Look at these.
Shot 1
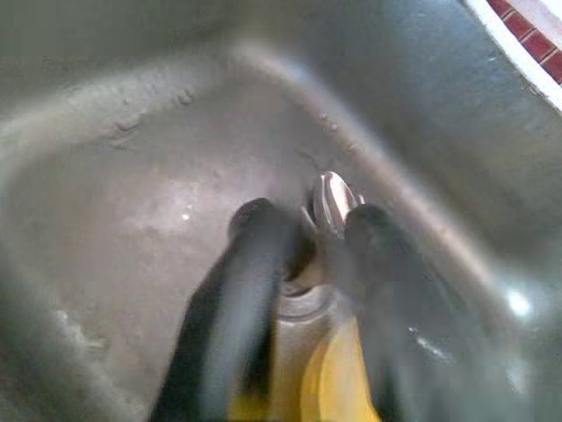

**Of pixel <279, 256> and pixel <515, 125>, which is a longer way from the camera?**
Pixel <515, 125>

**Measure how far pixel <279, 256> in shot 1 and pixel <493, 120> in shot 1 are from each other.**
0.238 m

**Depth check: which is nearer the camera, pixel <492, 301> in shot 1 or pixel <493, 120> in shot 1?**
Pixel <493, 120> in shot 1

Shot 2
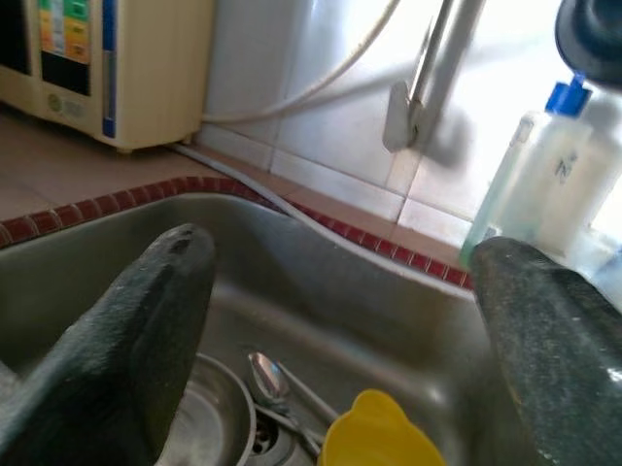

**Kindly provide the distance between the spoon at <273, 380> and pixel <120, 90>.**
0.342 m

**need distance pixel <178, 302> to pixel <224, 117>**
0.514 m

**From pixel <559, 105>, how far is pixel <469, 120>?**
0.095 m

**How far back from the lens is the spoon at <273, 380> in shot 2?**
0.405 m

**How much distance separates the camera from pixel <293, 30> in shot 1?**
0.298 m

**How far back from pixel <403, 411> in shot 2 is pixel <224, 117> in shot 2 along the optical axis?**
0.134 m

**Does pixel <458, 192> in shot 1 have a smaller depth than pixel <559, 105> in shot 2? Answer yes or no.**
Yes

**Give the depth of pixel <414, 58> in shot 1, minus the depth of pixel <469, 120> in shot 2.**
-0.177 m

